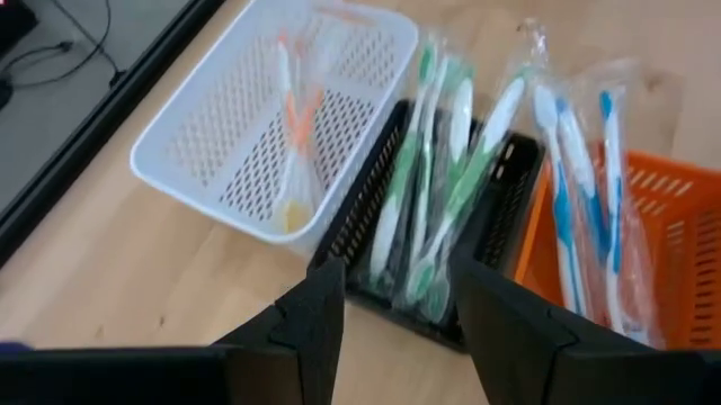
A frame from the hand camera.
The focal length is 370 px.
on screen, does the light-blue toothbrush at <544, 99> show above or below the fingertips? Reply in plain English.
The light-blue toothbrush at <544, 99> appears above the fingertips in the photo.
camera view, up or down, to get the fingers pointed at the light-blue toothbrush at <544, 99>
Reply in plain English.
Pointing the TCP at the light-blue toothbrush at <544, 99> means moving it in the image up.
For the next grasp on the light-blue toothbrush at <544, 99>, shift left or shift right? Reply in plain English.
With the gripper as reference, the light-blue toothbrush at <544, 99> sits to the right.
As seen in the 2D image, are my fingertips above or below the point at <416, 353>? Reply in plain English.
In the 2D image, the fingertips are above the point at <416, 353>.
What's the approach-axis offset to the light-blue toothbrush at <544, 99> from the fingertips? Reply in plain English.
Moving straight along its axis, the tool tip reaches the level of the light-blue toothbrush at <544, 99> after 15.6 cm.
